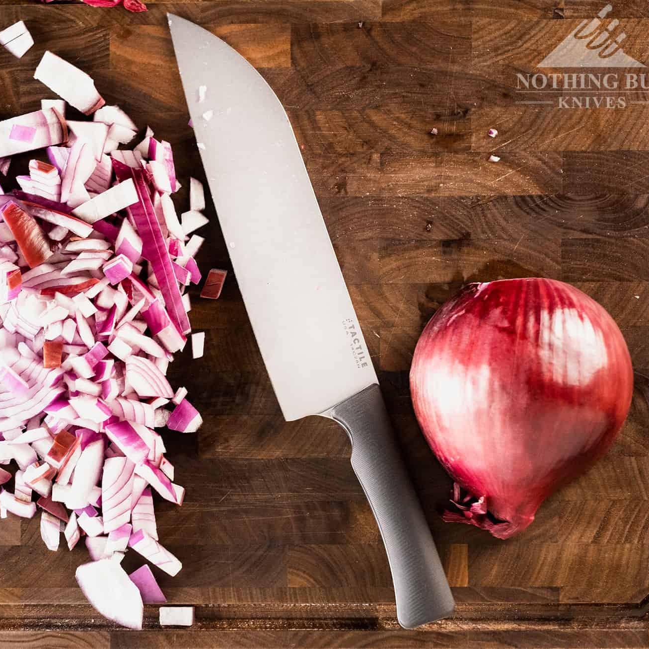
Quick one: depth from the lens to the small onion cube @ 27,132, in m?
0.405 meters
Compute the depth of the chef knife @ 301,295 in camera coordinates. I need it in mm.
402 millimeters
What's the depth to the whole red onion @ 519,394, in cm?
37.0 centimeters
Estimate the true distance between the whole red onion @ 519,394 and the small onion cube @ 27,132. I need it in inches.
10.0 inches
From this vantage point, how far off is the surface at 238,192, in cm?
40.3 centimeters
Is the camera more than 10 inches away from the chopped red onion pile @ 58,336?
Yes
